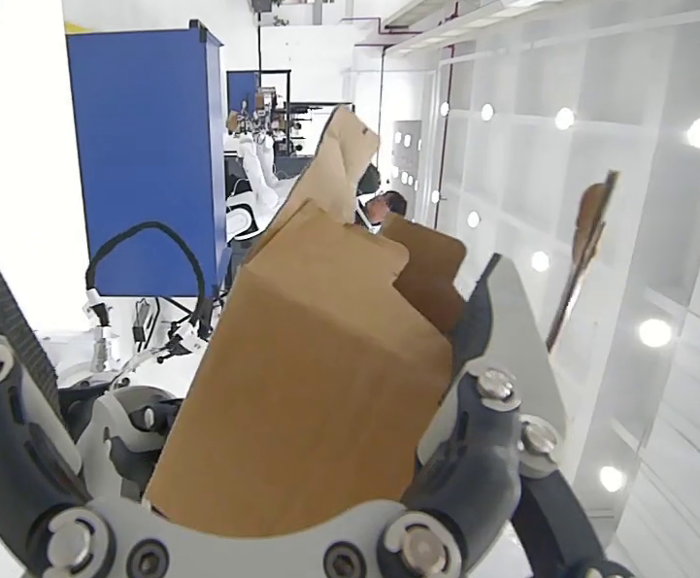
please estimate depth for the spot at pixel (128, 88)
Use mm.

905 millimeters

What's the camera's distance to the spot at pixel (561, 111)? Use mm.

5977 millimeters

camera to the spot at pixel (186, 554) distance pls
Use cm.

6.1 centimeters

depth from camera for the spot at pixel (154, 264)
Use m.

1.064 meters

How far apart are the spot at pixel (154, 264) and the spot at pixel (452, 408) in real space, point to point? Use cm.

108.5 centimeters

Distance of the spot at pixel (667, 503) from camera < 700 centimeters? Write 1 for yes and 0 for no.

1

